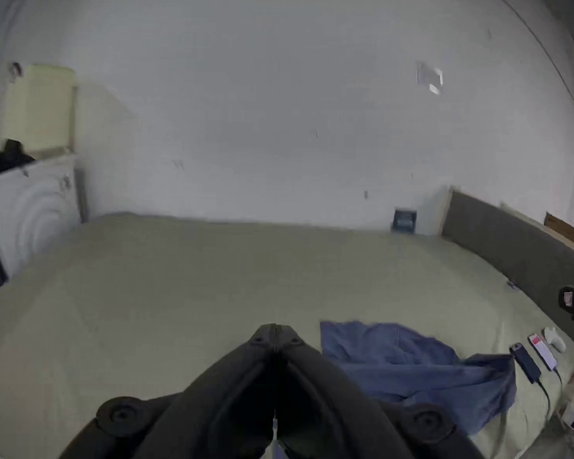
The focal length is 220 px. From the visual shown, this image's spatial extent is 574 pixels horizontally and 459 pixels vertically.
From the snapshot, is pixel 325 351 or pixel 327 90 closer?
pixel 325 351

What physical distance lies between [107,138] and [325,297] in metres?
1.315

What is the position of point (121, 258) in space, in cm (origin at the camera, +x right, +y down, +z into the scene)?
(-54.1, 9.3, 58.6)

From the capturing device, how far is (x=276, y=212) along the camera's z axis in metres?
1.134

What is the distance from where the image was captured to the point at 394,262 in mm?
792

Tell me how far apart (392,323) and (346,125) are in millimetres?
936

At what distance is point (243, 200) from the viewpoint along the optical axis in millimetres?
1091

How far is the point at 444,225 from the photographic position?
116.1 cm

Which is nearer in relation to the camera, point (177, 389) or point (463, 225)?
point (177, 389)

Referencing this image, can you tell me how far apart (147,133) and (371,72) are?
1.205m

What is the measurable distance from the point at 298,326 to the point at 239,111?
3.116 feet

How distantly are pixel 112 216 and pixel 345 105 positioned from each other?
1338mm

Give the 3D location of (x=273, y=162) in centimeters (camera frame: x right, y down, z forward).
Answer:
(-6.3, -33.0, 104.4)

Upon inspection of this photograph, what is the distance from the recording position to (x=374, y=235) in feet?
3.543

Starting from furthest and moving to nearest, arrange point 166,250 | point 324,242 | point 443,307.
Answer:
point 324,242, point 166,250, point 443,307

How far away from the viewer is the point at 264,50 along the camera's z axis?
84.0 centimetres

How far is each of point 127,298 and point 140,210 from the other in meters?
0.786

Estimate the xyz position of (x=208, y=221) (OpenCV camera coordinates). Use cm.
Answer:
(-38.9, -4.1, 104.2)

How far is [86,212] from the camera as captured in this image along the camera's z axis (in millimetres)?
984

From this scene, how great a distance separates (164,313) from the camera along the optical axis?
0.417 metres

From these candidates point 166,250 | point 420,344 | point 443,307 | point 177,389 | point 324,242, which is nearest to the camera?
point 177,389

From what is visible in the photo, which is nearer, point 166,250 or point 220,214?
point 166,250

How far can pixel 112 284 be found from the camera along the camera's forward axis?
0.460 m
